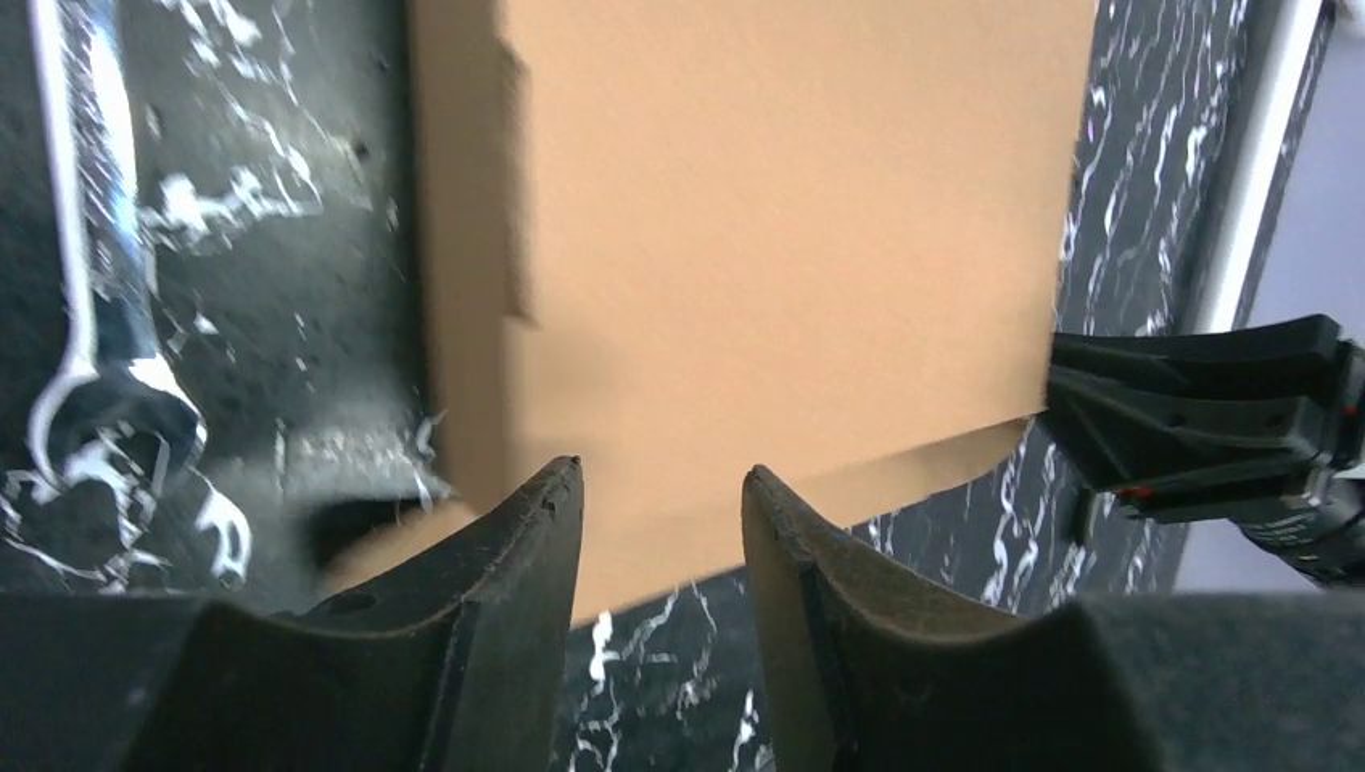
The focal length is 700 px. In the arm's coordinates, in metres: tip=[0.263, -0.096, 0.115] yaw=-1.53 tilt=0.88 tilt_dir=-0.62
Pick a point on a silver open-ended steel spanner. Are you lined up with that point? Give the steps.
Silver open-ended steel spanner: pixel (111, 390)
Spot straight below the gripper: (559, 429)
Error right in the image ≈ -0.095 m
Error up in the image ≈ 0.013 m
Image right, in the arm's axes = (cos(yaw), sin(yaw)) = (cos(-1.53), sin(-1.53)) = (0.041, -0.999)
Image up, in the arm's axes = (-sin(yaw), cos(yaw)) = (0.999, 0.041)
Move = error right * image right + error up * image up = -0.095 * (0.041, -0.999) + 0.013 * (0.999, 0.041) = (0.009, 0.095) m
New position = tip + move = (0.263, -0.096) + (0.009, 0.095) = (0.272, -0.001) m
Distance to move = sqrt(0.009^2 + 0.095^2) = 0.095 m
Lined up (within 0.02 m)? 0.095 >= 0.02, so no
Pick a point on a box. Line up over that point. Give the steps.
Box: pixel (746, 185)
Spot straight below the gripper: (559, 429)
Error right in the image ≈ 0.059 m
Error up in the image ≈ 0.064 m
Image right, in the arm's axes = (cos(yaw), sin(yaw)) = (cos(-1.53), sin(-1.53)) = (0.041, -0.999)
Image up, in the arm's axes = (-sin(yaw), cos(yaw)) = (0.999, 0.041)
Move = error right * image right + error up * image up = 0.059 * (0.041, -0.999) + 0.064 * (0.999, 0.041) = (0.066, -0.056) m
New position = tip + move = (0.263, -0.096) + (0.066, -0.056) = (0.329, -0.152) m
Distance to move = sqrt(0.066^2 + (-0.056)^2) = 0.087 m
Lined up before the move (within 0.02 m)? 0.087 >= 0.02, so no
